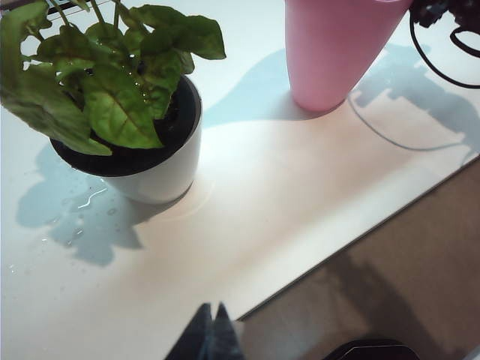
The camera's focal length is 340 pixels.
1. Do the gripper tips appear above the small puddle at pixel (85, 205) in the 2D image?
No.
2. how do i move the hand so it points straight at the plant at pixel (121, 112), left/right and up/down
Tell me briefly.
8 cm left and 1 cm up.
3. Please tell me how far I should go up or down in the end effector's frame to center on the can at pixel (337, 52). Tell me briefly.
Roughly 2 cm up.
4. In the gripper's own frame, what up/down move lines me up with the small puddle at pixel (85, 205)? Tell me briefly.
Shift 15 cm down.
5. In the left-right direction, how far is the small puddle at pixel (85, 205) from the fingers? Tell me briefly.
Just about 19 cm left.
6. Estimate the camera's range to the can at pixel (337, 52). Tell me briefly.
Estimated at 38 cm.
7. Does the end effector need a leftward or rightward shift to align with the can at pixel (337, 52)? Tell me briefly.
Looks like right.
